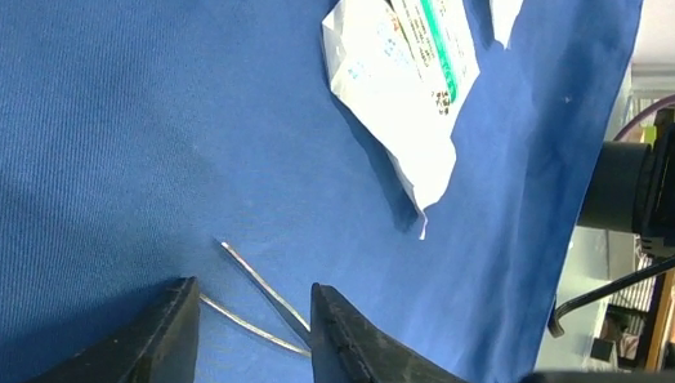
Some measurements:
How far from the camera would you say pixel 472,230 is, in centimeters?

Measured from the camera, pixel 472,230 is 32.3 cm away.

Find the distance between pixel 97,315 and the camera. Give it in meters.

Pixel 97,315 appears at a camera distance of 0.119 m.

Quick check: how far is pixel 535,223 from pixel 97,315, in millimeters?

The distance from pixel 535,223 to pixel 97,315 is 328 mm.

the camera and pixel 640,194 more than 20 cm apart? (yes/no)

yes

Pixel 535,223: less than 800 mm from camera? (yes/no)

yes

